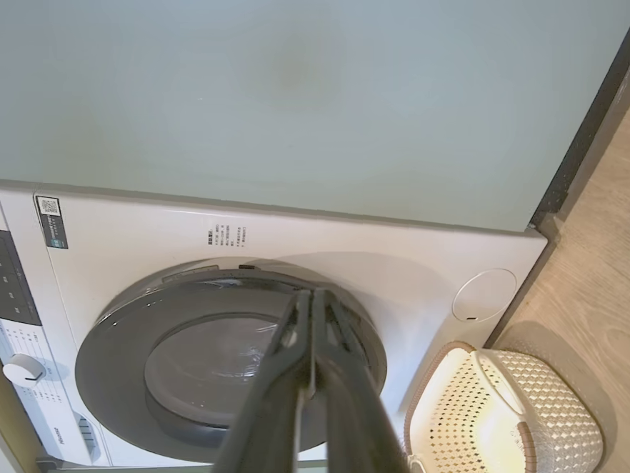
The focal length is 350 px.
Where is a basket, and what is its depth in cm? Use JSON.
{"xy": [503, 431], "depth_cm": 61.4}
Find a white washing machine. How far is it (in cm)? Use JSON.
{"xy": [131, 286], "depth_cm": 46.2}
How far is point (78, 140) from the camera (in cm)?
35.5
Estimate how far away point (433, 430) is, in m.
0.663
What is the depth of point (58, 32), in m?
0.304
